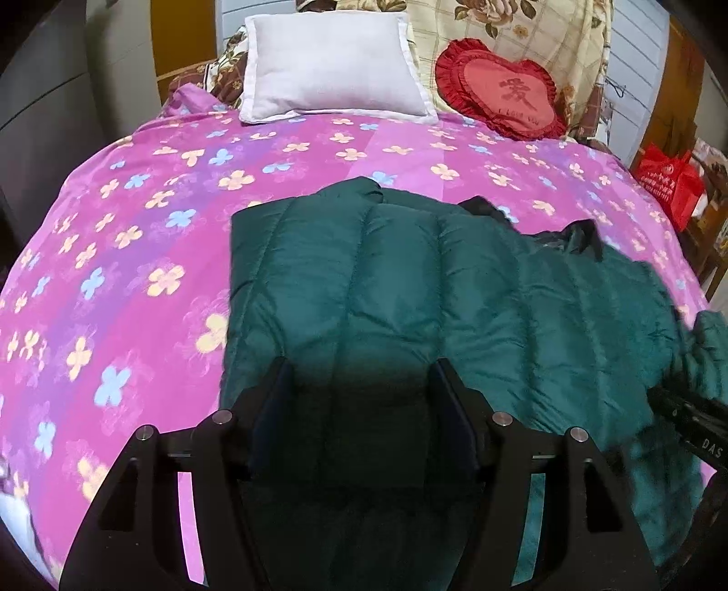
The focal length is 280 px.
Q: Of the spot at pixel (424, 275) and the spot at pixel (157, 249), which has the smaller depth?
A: The spot at pixel (424, 275)
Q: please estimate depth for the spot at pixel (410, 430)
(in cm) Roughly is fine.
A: 10 cm
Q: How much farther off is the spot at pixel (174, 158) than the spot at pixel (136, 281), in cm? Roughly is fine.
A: 14 cm
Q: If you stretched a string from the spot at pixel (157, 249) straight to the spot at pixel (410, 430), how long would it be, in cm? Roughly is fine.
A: 27 cm
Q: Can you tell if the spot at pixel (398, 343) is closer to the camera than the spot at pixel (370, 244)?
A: Yep
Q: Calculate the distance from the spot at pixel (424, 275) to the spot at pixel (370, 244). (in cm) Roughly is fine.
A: 3 cm
